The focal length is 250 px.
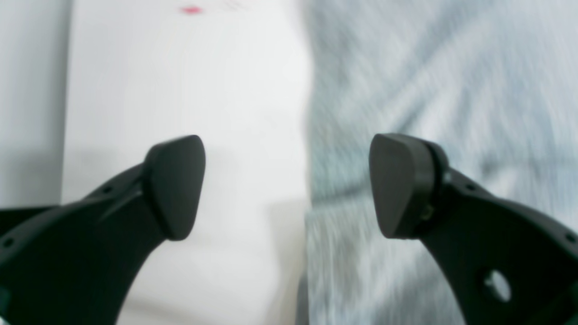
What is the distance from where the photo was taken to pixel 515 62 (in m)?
0.17

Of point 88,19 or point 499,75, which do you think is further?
point 88,19

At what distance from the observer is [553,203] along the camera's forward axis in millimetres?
168

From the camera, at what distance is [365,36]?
0.20m

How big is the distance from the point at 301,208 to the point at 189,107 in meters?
0.15

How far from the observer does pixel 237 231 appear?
0.23 meters

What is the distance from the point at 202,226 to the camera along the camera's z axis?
0.794 feet

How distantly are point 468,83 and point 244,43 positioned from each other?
0.20 meters

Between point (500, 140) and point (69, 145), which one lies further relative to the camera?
point (69, 145)

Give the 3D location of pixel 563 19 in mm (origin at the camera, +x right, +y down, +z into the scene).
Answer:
(190, -103, 167)

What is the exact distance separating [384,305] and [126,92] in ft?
1.09

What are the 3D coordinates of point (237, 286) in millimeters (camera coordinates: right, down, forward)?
(-53, 114, 229)

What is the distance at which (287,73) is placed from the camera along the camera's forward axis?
224 millimetres

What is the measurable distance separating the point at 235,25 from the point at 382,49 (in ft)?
0.47

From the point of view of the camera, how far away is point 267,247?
0.733ft

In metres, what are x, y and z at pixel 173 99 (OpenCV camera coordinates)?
(-0.126, -0.069, 0.256)

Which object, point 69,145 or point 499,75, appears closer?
point 499,75

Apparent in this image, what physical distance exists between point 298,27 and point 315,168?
128 mm

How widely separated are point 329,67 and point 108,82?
0.832 feet

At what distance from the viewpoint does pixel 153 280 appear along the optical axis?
0.25 m

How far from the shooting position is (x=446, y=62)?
188 millimetres
